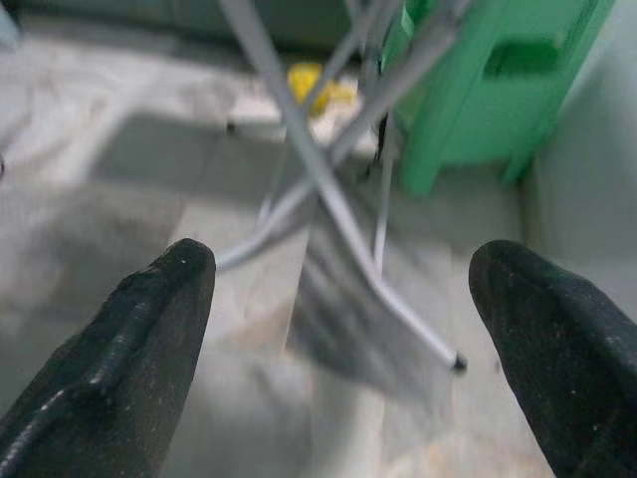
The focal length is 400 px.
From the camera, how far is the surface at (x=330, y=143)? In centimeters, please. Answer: 53.8 cm.
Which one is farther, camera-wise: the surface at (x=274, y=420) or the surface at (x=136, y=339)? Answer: The surface at (x=274, y=420).
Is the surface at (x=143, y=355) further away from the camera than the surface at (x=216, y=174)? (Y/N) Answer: N.
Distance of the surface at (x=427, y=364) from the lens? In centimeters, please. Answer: 76.1 cm.
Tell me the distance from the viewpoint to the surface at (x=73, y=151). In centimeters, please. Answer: 97.4 cm.
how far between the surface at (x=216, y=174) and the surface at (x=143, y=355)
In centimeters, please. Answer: 94.2 cm.
